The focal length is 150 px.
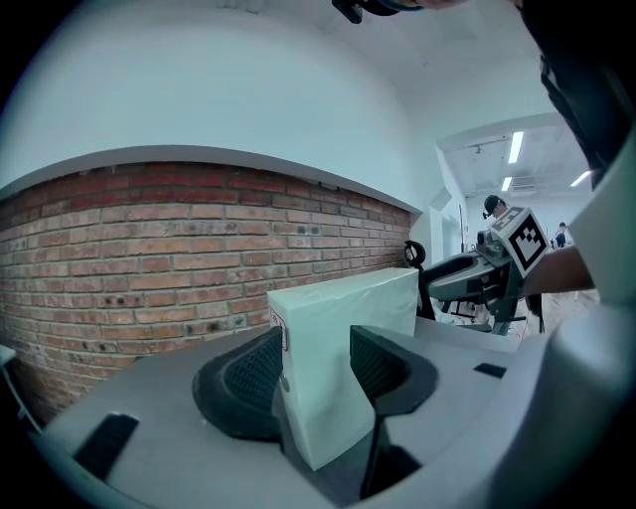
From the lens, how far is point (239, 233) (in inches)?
20.18

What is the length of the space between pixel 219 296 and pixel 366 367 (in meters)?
0.557

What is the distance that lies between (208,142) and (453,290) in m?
0.651

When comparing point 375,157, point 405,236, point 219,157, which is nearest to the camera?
point 219,157

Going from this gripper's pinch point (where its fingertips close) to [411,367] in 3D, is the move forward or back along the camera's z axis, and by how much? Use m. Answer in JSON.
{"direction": "back", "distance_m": 0.064}

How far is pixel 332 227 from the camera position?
75.2cm

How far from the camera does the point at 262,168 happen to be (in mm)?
502

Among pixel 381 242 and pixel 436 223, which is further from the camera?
pixel 436 223

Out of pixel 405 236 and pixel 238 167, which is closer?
pixel 238 167

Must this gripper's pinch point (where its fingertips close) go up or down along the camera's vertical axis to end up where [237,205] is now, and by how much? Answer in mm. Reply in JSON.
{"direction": "up", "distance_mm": 233}

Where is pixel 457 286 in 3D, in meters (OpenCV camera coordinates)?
(0.184, 0.044, 0.156)

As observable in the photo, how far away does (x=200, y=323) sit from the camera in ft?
1.392

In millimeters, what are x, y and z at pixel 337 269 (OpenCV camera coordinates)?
(94, 85, 772)

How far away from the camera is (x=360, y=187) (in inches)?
28.40

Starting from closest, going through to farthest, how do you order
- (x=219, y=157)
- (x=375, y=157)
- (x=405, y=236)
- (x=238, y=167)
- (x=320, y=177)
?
(x=219, y=157)
(x=238, y=167)
(x=320, y=177)
(x=375, y=157)
(x=405, y=236)

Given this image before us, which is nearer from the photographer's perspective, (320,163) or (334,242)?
(320,163)

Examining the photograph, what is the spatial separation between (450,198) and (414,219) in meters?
0.519

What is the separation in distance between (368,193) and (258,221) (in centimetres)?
61.1

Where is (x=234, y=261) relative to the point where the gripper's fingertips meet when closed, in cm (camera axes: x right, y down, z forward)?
(-31.7, -2.3, 39.2)

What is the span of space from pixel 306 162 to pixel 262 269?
0.442 metres

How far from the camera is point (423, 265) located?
1181mm

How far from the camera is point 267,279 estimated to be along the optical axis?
0.572 metres

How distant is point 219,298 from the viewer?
0.468 meters

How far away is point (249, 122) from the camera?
381mm

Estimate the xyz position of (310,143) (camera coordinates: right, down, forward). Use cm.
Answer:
(-3.4, -43.4, 51.4)

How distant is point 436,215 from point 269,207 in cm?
151.7

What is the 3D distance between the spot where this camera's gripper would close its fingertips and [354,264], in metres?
0.758
